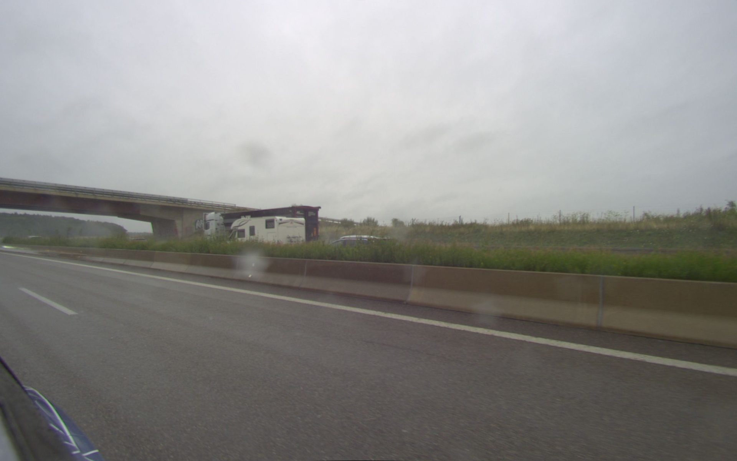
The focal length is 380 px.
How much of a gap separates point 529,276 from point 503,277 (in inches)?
24.0

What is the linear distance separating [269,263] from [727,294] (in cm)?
1009

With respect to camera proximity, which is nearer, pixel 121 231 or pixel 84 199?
pixel 121 231

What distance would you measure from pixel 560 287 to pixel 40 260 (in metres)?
37.9

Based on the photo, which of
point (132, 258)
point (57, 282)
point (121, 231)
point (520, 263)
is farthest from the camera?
point (121, 231)

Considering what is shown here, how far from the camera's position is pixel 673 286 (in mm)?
5384

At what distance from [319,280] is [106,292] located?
6.66 meters

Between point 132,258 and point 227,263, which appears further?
point 132,258

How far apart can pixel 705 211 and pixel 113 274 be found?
33835 mm

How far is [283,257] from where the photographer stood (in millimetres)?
11787

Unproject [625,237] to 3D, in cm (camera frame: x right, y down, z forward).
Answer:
(1658, 51, 2419)

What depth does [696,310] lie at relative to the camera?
516 cm

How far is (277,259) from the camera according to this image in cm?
1164

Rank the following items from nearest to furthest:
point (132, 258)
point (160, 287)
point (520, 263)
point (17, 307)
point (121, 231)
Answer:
point (520, 263) < point (17, 307) < point (160, 287) < point (132, 258) < point (121, 231)

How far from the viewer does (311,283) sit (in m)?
10.3

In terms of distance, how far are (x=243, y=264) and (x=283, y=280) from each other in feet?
7.39

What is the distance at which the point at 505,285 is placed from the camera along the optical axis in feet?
22.6

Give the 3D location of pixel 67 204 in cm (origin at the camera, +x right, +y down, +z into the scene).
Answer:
(-4334, -349, 5617)

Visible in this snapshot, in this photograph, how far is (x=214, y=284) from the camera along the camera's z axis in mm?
12887

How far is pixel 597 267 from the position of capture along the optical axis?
6.19 metres

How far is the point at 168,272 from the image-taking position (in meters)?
16.1

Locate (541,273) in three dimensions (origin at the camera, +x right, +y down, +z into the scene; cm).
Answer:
(329, 80, 705)
